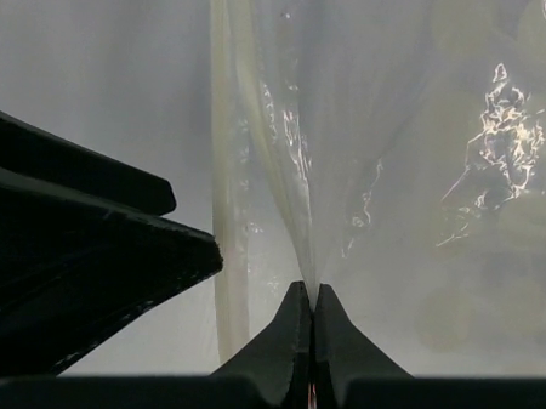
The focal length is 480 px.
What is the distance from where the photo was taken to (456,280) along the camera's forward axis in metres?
0.255

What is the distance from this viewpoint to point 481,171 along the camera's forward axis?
246 millimetres

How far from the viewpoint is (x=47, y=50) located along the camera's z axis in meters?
0.328

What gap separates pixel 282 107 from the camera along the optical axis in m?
0.279

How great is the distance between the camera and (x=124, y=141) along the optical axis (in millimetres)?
315

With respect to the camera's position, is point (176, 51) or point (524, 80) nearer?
point (524, 80)

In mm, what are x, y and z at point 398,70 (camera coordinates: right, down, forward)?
(69, -73, 259)

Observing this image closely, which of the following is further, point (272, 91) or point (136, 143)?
point (136, 143)

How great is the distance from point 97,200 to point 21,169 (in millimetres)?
60

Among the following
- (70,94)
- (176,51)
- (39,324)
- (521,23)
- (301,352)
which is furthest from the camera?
(70,94)

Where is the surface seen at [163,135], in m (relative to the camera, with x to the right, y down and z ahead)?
(-0.068, -0.043, 0.306)

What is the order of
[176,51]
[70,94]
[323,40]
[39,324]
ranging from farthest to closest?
[70,94], [176,51], [323,40], [39,324]

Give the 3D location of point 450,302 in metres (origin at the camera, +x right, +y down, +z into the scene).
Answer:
(0.100, 0.055, 0.256)

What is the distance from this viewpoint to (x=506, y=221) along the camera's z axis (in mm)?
244

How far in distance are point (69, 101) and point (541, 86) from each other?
28.5 centimetres

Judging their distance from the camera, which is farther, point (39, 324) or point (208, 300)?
point (208, 300)

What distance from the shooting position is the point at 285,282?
28.5 centimetres

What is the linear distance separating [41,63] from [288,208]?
0.192m

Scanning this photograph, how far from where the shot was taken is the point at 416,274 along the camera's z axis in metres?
0.260

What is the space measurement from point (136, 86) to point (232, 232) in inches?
4.34

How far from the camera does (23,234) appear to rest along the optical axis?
0.125 meters

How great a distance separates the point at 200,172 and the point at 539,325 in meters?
0.215

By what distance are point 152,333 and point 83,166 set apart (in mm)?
163
